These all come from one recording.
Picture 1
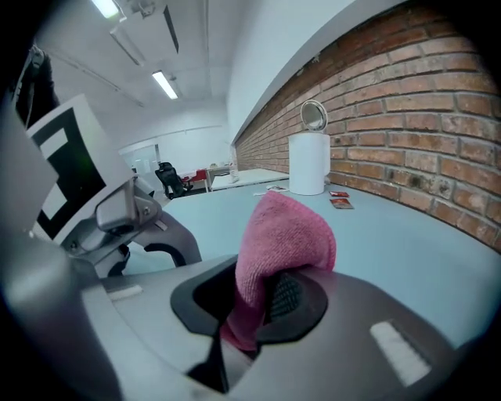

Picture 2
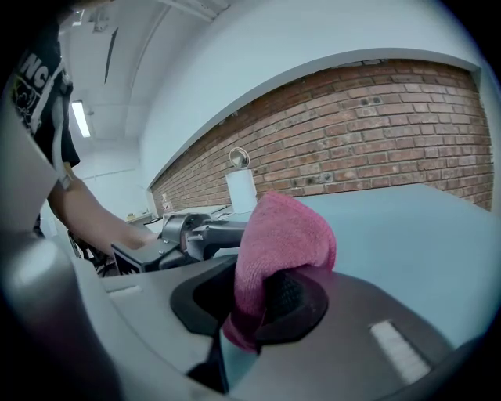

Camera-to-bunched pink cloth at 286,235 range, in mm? roughly 88 millimetres
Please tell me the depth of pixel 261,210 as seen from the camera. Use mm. roughly 102 millimetres
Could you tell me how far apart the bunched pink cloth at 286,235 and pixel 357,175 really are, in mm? roughly 632 millimetres
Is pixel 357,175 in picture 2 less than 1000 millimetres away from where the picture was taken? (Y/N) Y
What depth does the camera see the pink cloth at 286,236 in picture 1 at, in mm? roughly 78 millimetres
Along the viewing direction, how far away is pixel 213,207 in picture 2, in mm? roughly 1030 millimetres
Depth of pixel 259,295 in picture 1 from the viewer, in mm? roughly 76 millimetres
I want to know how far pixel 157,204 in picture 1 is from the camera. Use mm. roughly 83 millimetres
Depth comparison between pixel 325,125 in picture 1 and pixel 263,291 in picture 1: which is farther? pixel 325,125 in picture 1
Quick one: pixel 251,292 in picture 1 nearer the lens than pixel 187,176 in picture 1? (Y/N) Y
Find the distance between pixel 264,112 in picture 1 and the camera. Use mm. roughly 1085 millimetres
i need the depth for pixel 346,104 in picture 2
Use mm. roughly 397 millimetres
